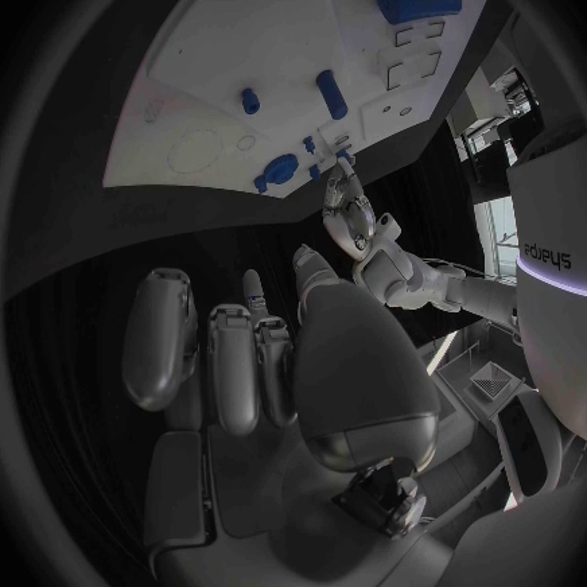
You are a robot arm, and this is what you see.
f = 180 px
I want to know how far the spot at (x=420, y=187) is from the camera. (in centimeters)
113.9 centimeters
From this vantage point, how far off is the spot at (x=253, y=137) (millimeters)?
187 millimeters
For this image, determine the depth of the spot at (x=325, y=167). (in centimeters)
37.1 centimeters
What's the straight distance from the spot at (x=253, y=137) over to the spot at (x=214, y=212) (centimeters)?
18.4 centimeters
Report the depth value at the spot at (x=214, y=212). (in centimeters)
33.3 centimeters
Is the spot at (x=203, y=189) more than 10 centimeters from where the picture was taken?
Yes
